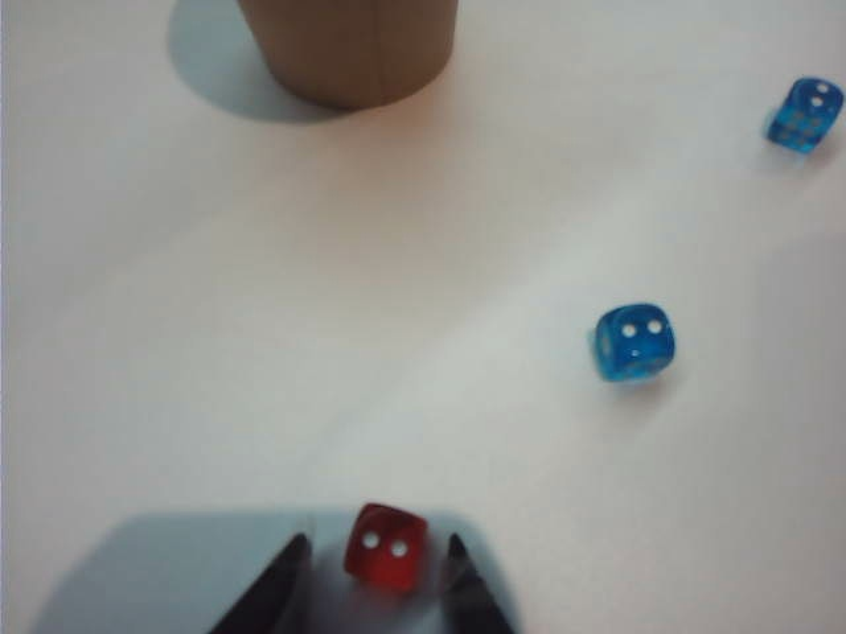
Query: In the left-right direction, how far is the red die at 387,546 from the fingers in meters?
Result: 0.002 meters to the right.
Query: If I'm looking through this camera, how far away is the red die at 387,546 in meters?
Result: 0.097 meters.
